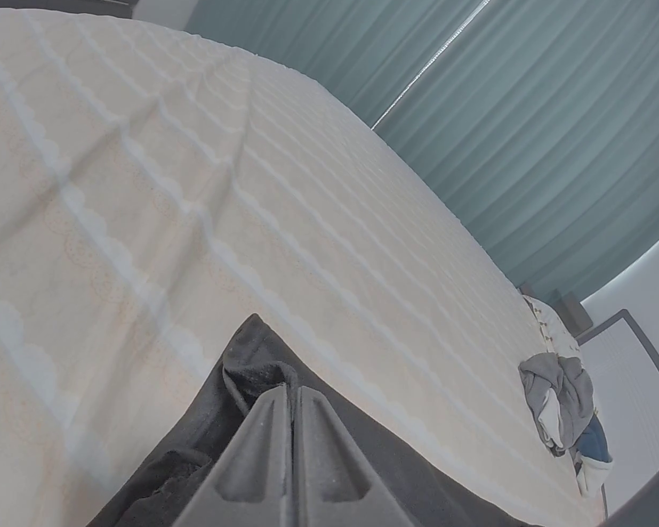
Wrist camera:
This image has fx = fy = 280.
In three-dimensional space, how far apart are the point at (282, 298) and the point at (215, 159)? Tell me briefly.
About 16.6 cm apart.

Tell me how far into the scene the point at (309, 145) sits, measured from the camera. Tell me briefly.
Somewhere near 48.0 cm.

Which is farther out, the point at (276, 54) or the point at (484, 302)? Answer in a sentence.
That would be the point at (276, 54).

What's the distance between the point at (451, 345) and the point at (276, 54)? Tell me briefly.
Roughly 184.0 cm.

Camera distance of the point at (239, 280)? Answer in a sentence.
The depth is 20.2 cm.

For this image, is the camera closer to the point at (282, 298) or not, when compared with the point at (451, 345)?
yep

